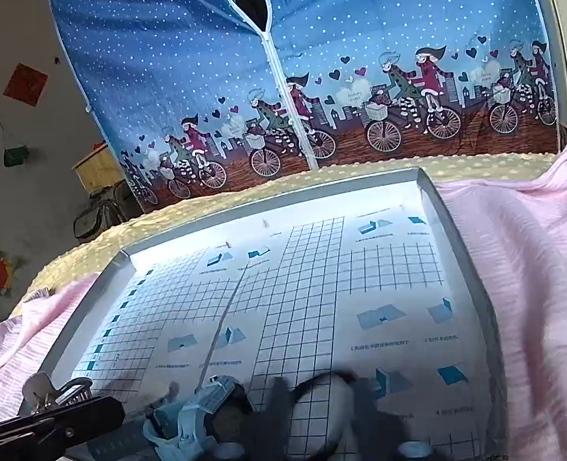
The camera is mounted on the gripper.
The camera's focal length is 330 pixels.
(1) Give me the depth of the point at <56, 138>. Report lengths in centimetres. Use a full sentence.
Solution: Looking through the camera, the point at <56, 138> is about 203.7 centimetres away.
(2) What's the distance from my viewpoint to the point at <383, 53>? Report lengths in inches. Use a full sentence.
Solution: In this image, the depth of the point at <383, 53> is roughly 29.6 inches.
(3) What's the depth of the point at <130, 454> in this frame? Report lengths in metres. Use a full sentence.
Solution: Relative to the camera, the point at <130, 454> sits at a depth of 0.136 metres.
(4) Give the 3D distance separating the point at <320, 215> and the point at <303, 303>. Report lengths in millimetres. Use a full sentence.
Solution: The real-world distance between the point at <320, 215> and the point at <303, 303> is approximately 109 millimetres.
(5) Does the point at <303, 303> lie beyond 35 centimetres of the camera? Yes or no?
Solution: no
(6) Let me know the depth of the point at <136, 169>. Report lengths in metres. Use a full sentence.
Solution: In camera coordinates, the point at <136, 169> has a depth of 1.195 metres.
